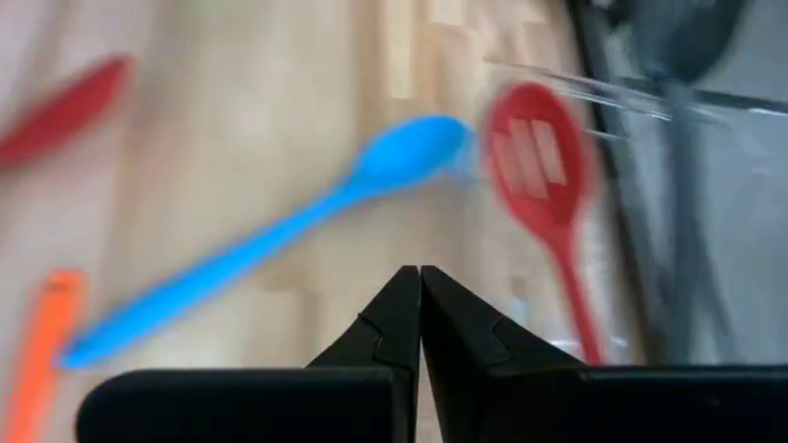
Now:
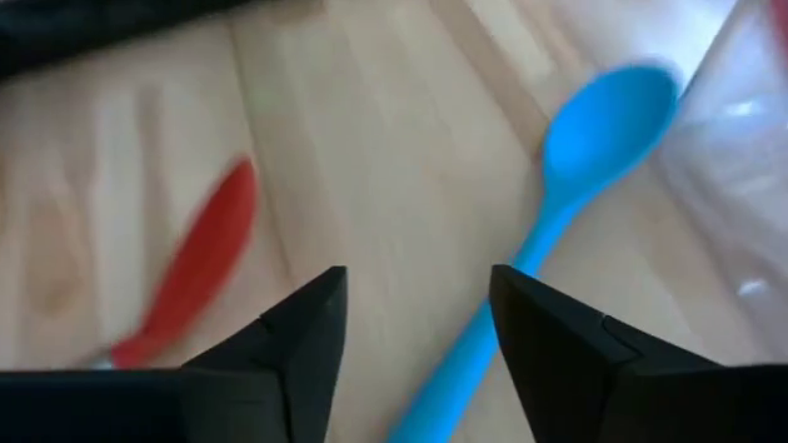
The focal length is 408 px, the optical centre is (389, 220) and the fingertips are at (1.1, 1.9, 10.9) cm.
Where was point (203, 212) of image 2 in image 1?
[77, 85]
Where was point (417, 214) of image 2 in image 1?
[253, 154]
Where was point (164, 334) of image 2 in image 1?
[9, 159]
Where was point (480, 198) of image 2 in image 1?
[305, 160]
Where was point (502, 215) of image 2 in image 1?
[313, 176]
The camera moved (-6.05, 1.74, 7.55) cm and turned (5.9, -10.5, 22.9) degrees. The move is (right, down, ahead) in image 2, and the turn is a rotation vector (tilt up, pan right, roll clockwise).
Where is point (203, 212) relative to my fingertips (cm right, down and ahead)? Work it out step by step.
Same point in image 1: (77, 85)
Lens distortion: small, but there's too little parallax to triangulate reliably
Depth by eye ≈ 20.0 cm
Right of the camera = (x - centre x) · depth / focal length = (203 - 389) · 20.0 / 408 = -9.1 cm
Down from the camera = (y - centre y) · depth / focal length = (212 - 220) · 20.0 / 408 = -0.4 cm
From the fingertips = (right, down, depth) - fingertips = (-9.1, -0.4, 20.0) - (1.1, 1.9, 10.9) = (-10.2, -2.3, 9.1) cm
Between the fingers? no
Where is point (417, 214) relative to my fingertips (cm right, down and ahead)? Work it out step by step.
Same point in image 1: (253, 154)
Lens distortion: small
Without the rotation = (253, 154) rotated by (-5.9, 10.5, -22.9) degrees = (325, 238)
Disparity in x = 325 - 417 = -92 px
Pixels from centre = 325 - 389 = -64 px
Depth = (focal length · move right - pixels from centre · move ahead) / disparity = (408 · (-6.05) - (-64) · 7.55) / (-92) = (-2468.4 - (-483.2)) / (-92) = -1985.2 / (-92) = 21.6 cm
Right of the camera = (x - centre x) · depth / focal length = (417 - 389) · 21.6 / 408 = 1.5 cm
Down from the camera = (y - centre y) · depth / focal length = (214 - 220) · 21.6 / 408 = -0.3 cm
From the fingertips = (right, down, depth) - fingertips = (1.5, -0.3, 21.6) - (1.1, 1.9, 10.9) = (0.4, -2.2, 10.7) cm
Between the fingers? no
